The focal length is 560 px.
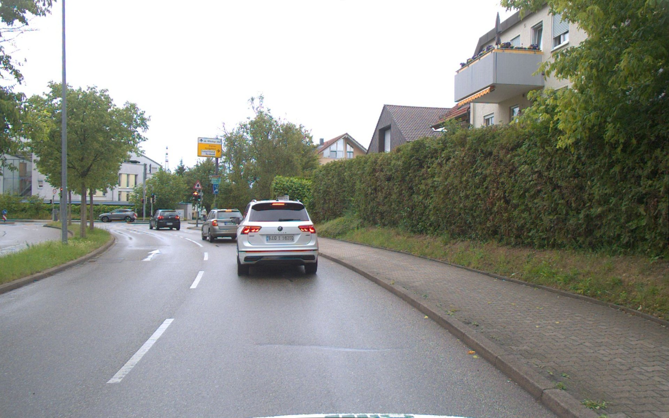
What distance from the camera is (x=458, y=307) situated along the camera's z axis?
7846mm

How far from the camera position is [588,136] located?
8.48 metres

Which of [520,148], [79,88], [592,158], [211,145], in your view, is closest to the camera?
[592,158]

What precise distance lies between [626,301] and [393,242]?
10908 mm

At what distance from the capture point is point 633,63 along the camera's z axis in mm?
6735

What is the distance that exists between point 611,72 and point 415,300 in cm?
421

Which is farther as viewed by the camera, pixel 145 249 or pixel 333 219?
pixel 333 219

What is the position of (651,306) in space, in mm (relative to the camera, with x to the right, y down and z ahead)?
(3960, 1226, 7145)

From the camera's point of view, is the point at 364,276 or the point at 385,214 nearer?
the point at 364,276

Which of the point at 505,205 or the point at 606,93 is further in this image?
the point at 505,205

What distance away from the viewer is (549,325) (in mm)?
6679

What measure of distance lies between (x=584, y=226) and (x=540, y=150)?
1634 mm

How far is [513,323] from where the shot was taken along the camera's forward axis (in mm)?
6877

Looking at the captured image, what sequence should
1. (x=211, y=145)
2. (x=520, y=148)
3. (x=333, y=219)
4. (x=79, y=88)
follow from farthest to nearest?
(x=211, y=145), (x=333, y=219), (x=79, y=88), (x=520, y=148)

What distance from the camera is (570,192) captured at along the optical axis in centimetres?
965

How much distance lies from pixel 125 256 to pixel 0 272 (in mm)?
7462

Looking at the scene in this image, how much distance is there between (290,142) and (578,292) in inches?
1470

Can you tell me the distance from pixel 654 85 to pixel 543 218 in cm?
396

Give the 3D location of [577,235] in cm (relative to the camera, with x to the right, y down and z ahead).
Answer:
(420, 50, 994)

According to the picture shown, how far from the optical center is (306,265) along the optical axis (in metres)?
12.7

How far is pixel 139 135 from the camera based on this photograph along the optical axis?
22.4m

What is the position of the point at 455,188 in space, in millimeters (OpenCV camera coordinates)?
(2966, -418, 14444)

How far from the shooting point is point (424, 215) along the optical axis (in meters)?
17.2
